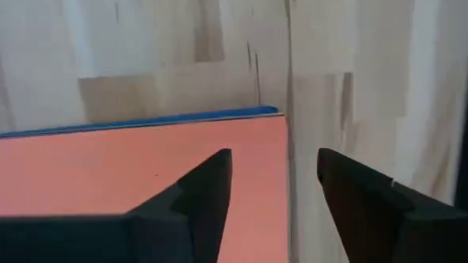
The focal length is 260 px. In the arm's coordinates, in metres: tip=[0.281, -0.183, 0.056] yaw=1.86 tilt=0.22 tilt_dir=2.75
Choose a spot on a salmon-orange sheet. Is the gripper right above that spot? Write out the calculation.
Salmon-orange sheet: pixel (119, 168)
Going straight down, the gripper lands at: (256, 132)
Error right in the image ≈ -0.087 m
Error up in the image ≈ -0.021 m
Image right, in the arm's axes = (cos(yaw), sin(yaw)) = (cos(1.86), sin(1.86)) = (-0.285, 0.958)
Image up, in the arm's axes = (-sin(yaw), cos(yaw)) = (-0.958, -0.285)
Move = error right × image right + error up × image up = -0.087 × (-0.285, 0.958) + (-0.021) × (-0.958, -0.285) = (0.045, -0.077) m
Target = tip + move = (0.281, -0.183) + (0.045, -0.077) = (0.326, -0.260) m
Length of the move = √(0.045² + (-0.077)²) = 0.089 m
Lined up (within 0.02 m)? 0.089 ≥ 0.02, so no
